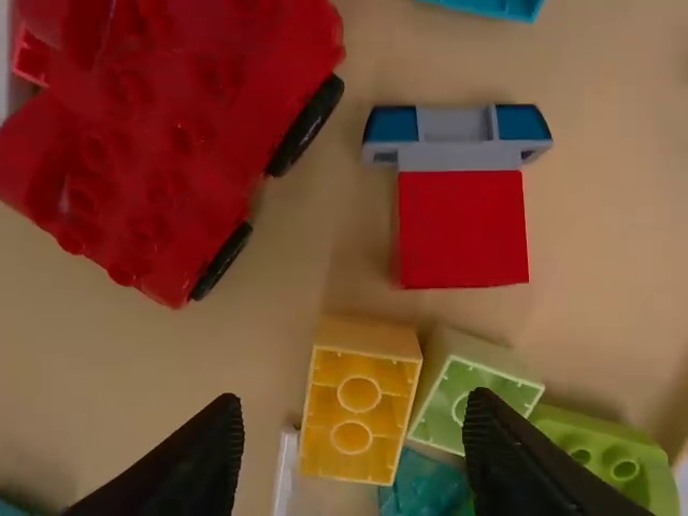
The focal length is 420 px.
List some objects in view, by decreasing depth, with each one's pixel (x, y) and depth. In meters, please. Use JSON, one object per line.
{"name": "white plastic piece", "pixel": [289, 438], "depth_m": 0.160}
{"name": "teal toy block", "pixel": [423, 485], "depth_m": 0.156}
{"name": "green toy block", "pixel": [621, 456], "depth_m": 0.137}
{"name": "light green toy block", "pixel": [456, 362], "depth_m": 0.131}
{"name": "yellow toy block", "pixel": [364, 373], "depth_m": 0.128}
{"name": "blue toy block", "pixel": [391, 124], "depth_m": 0.115}
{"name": "blue toy block", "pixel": [515, 122], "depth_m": 0.114}
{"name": "gray and blue toy piece", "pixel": [492, 137], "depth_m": 0.112}
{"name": "red toy block", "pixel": [458, 229], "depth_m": 0.109}
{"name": "red toy block", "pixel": [31, 56], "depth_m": 0.106}
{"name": "red toy car", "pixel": [149, 143], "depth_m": 0.101}
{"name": "red toy block", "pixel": [79, 29], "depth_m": 0.091}

